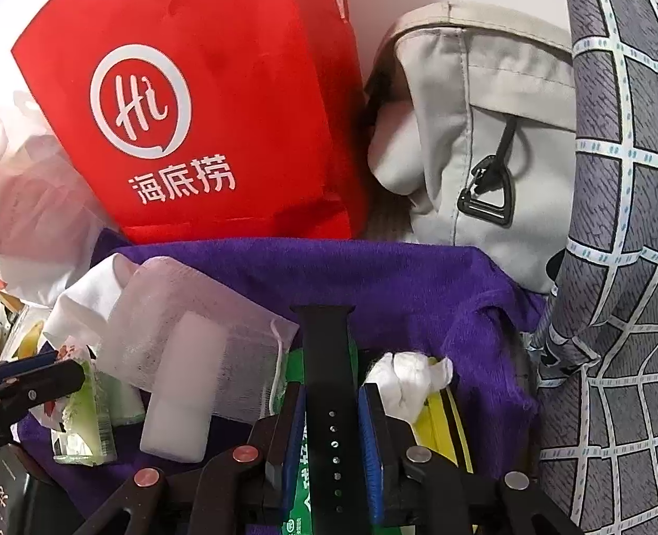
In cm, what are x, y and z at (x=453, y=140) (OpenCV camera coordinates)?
(7.1, -7.6, 16.8)

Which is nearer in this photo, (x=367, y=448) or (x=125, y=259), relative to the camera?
(x=367, y=448)

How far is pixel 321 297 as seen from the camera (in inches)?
8.50

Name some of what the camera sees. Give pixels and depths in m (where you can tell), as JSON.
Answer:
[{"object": "yellow packet", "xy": [446, 425], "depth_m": 0.122}, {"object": "black watch strap", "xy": [333, 425], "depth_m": 0.108}, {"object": "grey checked cloth", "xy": [651, 268]}, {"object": "grey backpack", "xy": [483, 136], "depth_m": 0.154}]

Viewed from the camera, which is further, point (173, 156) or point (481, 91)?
point (173, 156)

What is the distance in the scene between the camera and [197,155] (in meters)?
0.185

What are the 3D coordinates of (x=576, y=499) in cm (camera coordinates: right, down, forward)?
(11.2, 9.7, 8.2)

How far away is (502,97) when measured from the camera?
0.131 m

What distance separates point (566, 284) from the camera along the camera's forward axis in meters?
0.115

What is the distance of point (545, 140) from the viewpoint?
0.427 feet

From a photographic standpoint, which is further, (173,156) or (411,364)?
(173,156)

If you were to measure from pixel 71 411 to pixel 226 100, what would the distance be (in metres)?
0.220

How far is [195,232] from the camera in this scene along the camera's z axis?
0.789 feet

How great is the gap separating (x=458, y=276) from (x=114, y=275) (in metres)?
0.224

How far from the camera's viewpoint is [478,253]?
7.01 inches

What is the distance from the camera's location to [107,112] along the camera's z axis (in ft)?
0.535

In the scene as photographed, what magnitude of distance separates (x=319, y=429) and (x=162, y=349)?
0.096m

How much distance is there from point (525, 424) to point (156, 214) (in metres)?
0.286
